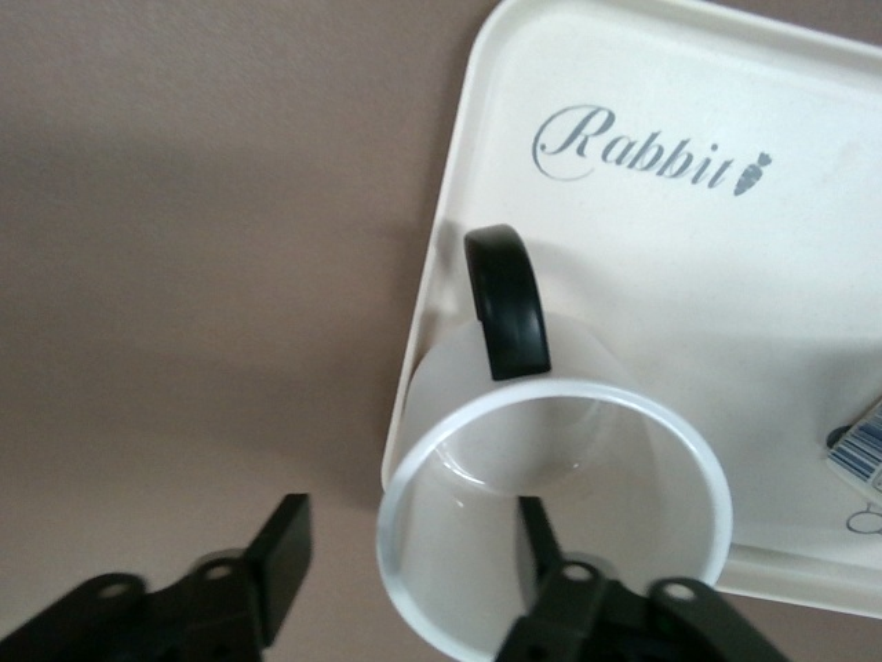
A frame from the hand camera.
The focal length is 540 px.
**Question:** How far away from the fingertips is the cup in meters?
**Answer:** 0.085 metres.

